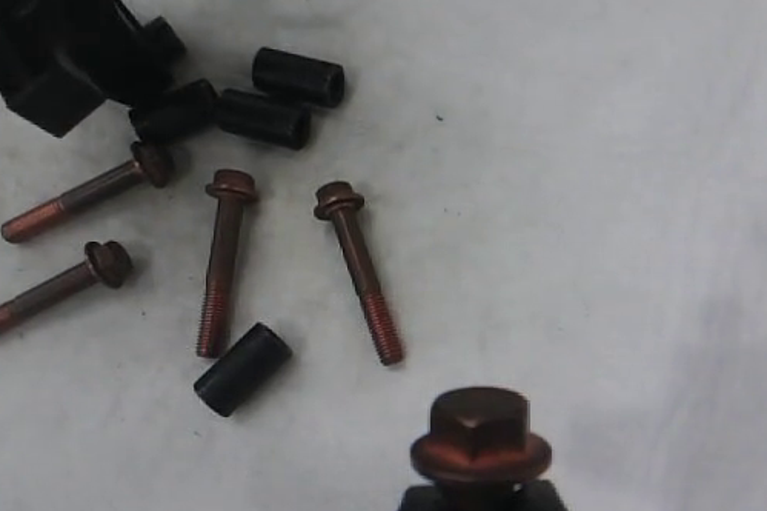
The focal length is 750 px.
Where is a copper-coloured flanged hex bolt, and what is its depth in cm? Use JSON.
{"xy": [480, 451], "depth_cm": 10.0}
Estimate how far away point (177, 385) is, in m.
0.293
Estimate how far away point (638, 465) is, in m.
0.276
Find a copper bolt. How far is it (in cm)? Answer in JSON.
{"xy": [234, 187], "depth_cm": 29.3}
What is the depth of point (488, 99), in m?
0.308
